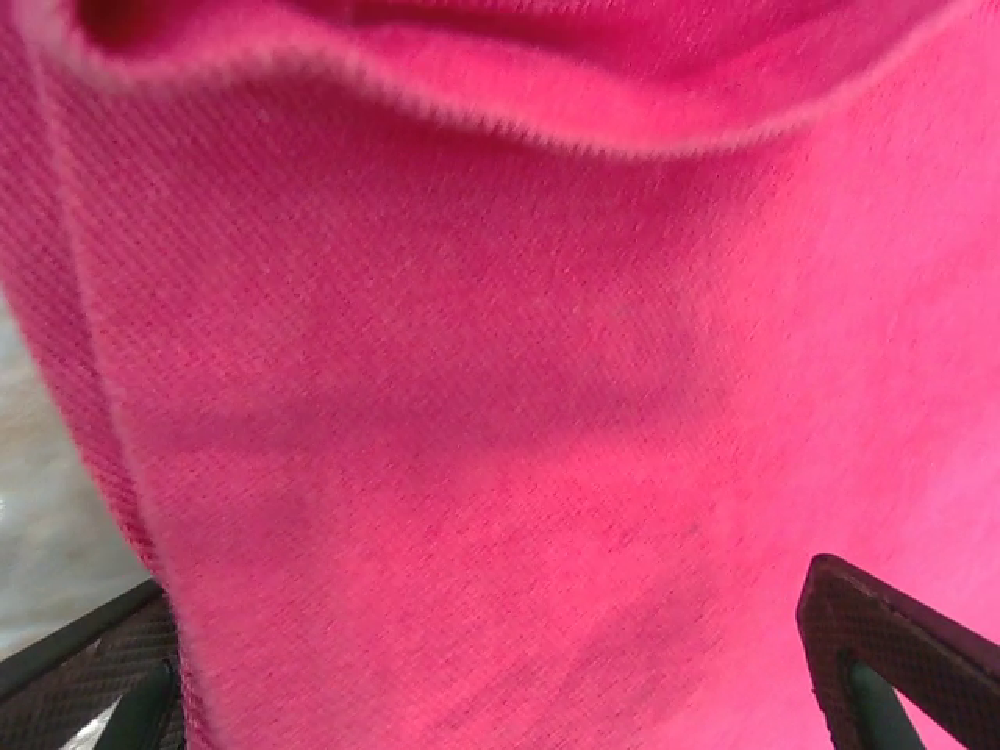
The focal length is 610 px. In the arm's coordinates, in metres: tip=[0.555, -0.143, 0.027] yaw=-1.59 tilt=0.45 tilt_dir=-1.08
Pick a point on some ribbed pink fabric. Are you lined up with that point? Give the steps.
Ribbed pink fabric: pixel (480, 339)
Spot straight below the gripper: (477, 549)
Offset right in the picture ≈ 0.001 m
Offset up in the picture ≈ 0.038 m
Picture right, in the arm's axes = (cos(yaw), sin(yaw)) = (cos(-1.59), sin(-1.59)) = (-0.019, -1.000)
Picture up, in the arm's axes = (-sin(yaw), cos(yaw)) = (1.000, -0.019)
Move = offset right * picture right + offset up * picture up = 0.001 * (-0.019, -1.000) + 0.038 * (1.000, -0.019) = (0.038, -0.002) m
New position = tip + move = (0.555, -0.143) + (0.038, -0.002) = (0.593, -0.145) m
Length of the move = sqrt(0.038^2 + (-0.002)^2) = 0.038 m
Lined up (within 0.02 m)? 0.038 >= 0.02, so no
